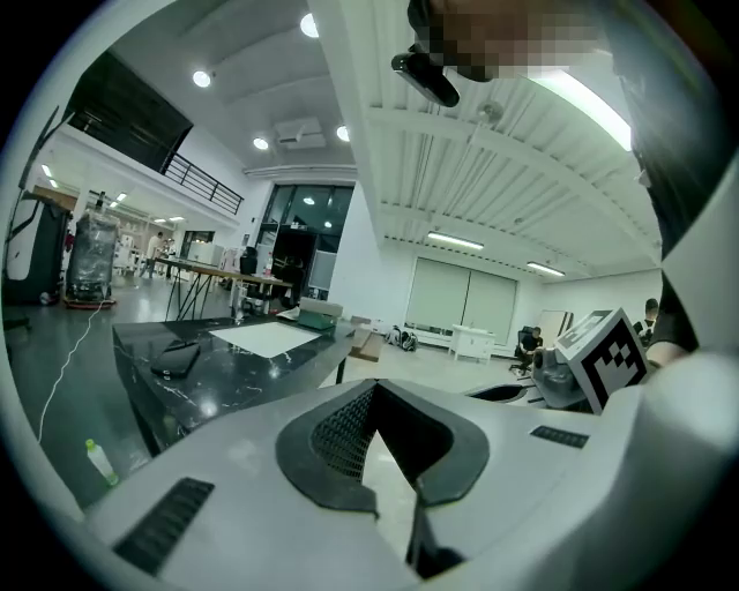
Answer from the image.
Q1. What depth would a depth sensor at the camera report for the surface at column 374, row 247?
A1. 5.22 m from the camera.

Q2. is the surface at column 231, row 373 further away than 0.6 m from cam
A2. no

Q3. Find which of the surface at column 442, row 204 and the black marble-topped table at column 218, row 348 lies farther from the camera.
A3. Probably the surface at column 442, row 204.

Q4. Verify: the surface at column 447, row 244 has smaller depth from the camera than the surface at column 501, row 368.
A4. no

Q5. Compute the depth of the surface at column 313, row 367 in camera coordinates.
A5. Depth: 0.51 m.

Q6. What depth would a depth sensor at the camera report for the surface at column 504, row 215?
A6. The surface at column 504, row 215 sits about 2.54 m away.

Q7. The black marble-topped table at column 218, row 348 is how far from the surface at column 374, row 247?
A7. It comes to 5.12 m.

